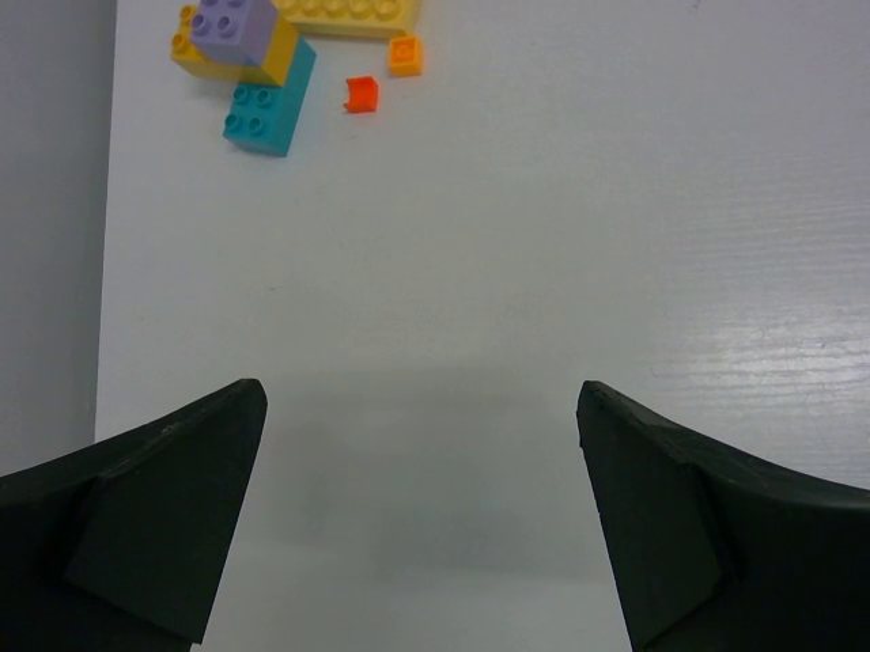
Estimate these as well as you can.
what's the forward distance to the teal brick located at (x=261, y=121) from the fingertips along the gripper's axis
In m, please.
Still 0.185 meters.
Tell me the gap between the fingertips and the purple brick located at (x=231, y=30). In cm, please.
21.0 centimeters in a straight line.
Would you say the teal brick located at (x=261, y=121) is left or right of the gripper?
I'm going with left.
